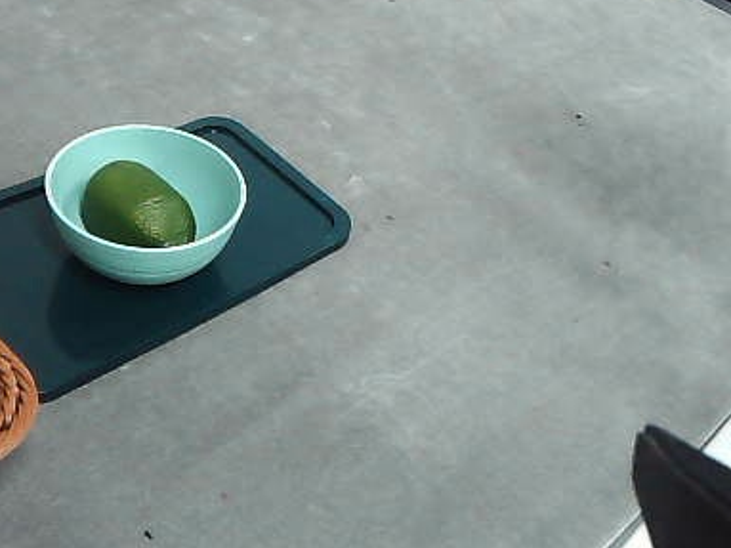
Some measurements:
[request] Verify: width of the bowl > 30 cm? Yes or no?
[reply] no
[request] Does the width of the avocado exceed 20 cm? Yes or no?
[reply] no
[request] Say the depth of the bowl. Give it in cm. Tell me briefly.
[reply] Estimated at 58.2 cm.
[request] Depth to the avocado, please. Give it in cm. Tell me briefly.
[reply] Looks like 53.2 cm.
